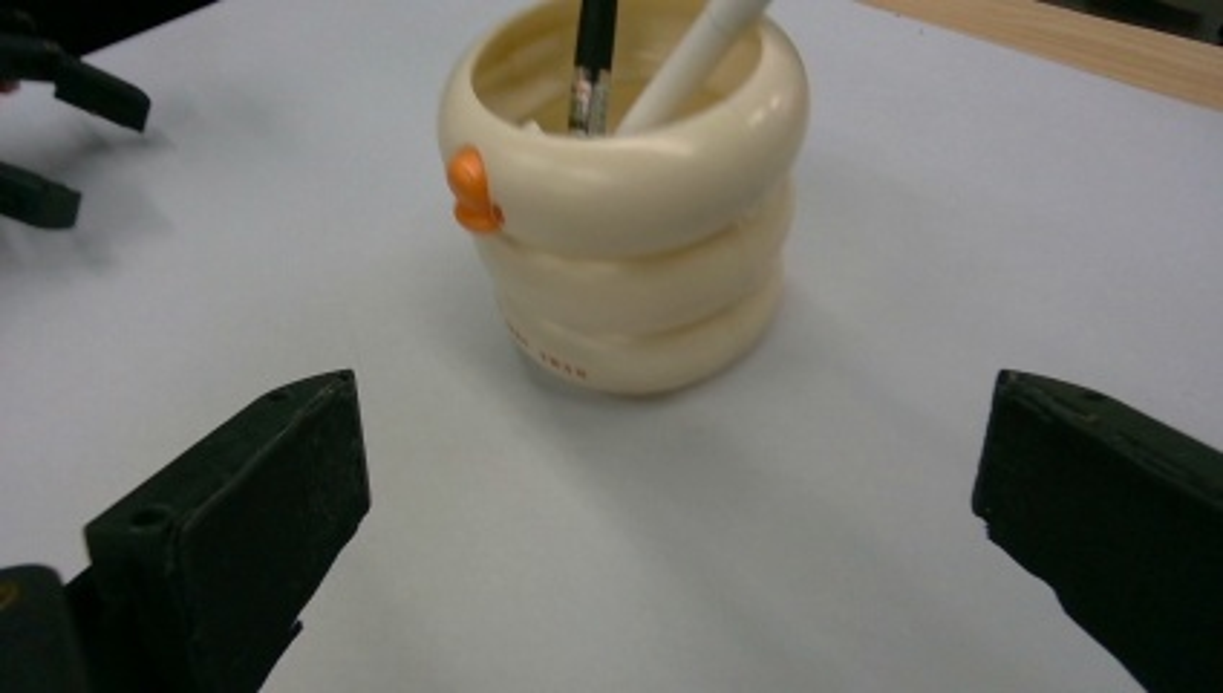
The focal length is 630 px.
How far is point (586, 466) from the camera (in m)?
0.20
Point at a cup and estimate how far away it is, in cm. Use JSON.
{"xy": [636, 246], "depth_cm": 15.5}
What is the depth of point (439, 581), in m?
0.18
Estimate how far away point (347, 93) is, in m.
0.36
